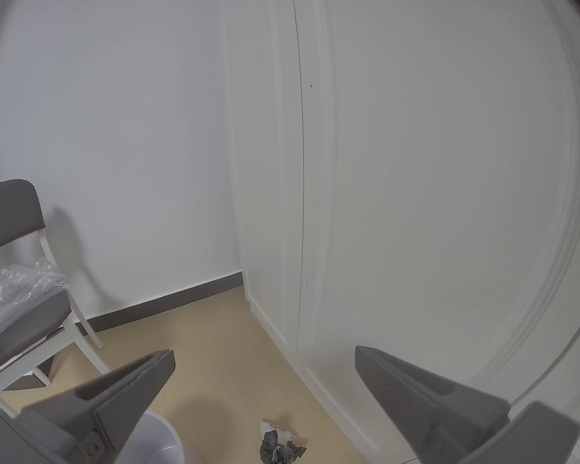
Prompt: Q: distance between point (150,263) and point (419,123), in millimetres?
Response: 965 millimetres

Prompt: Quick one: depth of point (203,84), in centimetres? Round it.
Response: 65 centimetres

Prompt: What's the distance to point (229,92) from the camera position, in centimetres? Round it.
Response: 50 centimetres

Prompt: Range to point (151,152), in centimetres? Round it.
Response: 62 centimetres

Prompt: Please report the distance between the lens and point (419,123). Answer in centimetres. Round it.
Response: 17 centimetres

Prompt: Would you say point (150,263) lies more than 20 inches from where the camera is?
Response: yes

